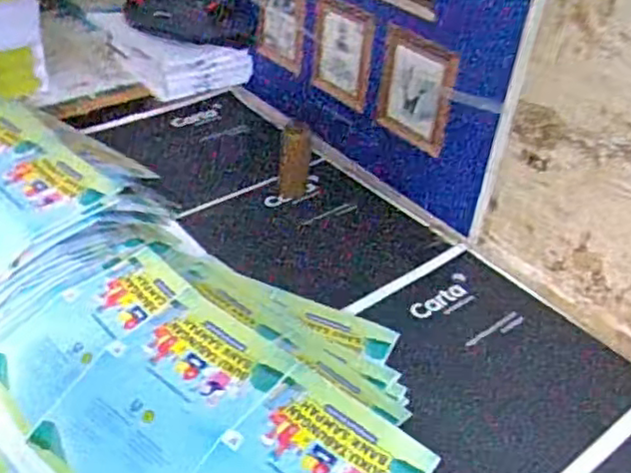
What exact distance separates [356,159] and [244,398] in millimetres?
497

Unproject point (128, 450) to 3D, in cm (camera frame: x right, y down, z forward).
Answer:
(-16.2, 18.6, 56.4)

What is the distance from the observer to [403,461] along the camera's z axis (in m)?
0.545

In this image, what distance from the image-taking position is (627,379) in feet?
2.298

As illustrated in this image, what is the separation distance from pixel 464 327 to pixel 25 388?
474mm

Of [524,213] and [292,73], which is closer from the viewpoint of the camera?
[524,213]

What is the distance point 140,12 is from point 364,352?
83.2 centimetres

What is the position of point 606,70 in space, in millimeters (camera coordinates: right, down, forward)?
(290, -166, 662)

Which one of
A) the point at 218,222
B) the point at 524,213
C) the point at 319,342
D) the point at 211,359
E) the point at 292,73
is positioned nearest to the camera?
the point at 211,359

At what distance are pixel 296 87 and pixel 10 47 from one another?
461mm

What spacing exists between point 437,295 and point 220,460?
35.6cm

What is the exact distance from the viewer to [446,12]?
827mm

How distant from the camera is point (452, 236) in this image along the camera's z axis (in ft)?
2.879

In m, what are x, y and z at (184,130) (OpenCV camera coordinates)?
(-0.227, -0.184, 1.124)

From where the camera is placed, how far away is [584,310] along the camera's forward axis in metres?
0.780

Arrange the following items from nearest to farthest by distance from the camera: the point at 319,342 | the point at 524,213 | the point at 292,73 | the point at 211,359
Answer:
the point at 211,359 < the point at 319,342 < the point at 524,213 < the point at 292,73

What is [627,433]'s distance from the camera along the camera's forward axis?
25.43 inches

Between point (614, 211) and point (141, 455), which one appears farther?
point (614, 211)

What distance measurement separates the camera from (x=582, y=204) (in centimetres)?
73.7

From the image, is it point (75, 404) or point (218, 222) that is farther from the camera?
point (218, 222)

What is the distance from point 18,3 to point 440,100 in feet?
2.200

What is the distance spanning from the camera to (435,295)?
0.797 m

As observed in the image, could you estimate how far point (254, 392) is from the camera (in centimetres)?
59.6
